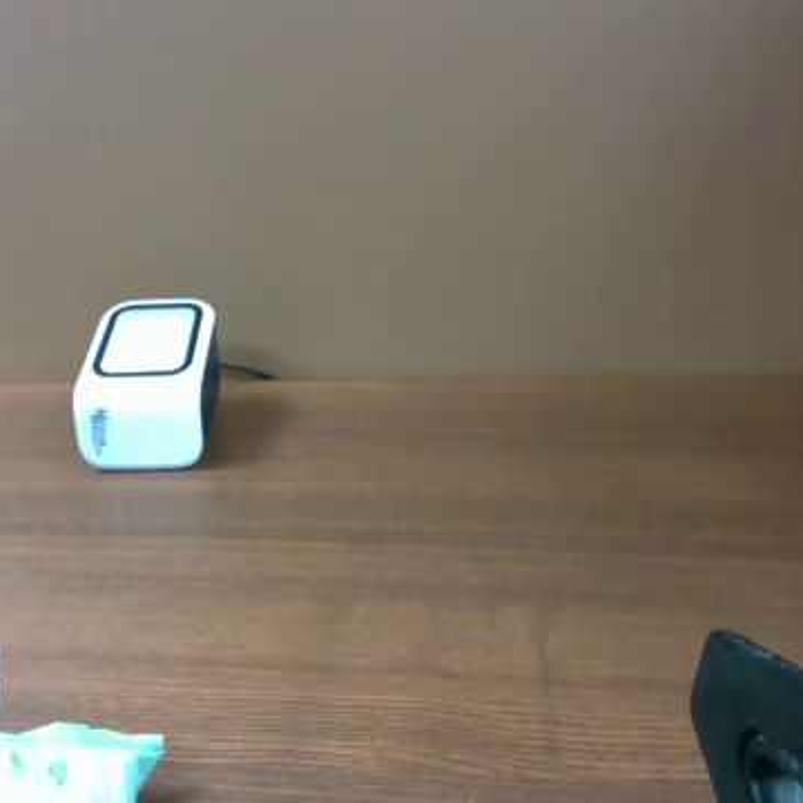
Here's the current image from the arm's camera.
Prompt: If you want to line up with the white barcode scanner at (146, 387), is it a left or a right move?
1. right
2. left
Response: 2

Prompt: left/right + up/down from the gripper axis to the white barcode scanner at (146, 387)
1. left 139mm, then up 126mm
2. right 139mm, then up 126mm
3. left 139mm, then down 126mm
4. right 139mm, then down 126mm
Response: 3

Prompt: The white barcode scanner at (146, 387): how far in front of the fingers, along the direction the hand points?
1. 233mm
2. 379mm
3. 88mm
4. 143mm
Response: 2

